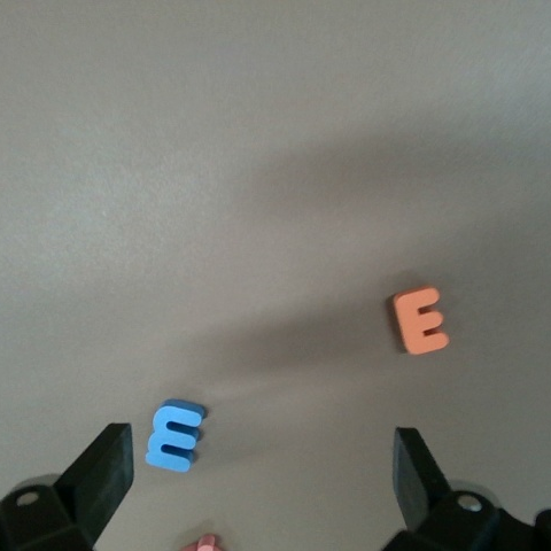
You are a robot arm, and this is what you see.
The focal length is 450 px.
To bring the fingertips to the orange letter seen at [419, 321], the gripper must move 7.3 cm to the right, 3.7 cm up and 5.8 cm forward.
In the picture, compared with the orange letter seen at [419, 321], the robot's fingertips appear lower.
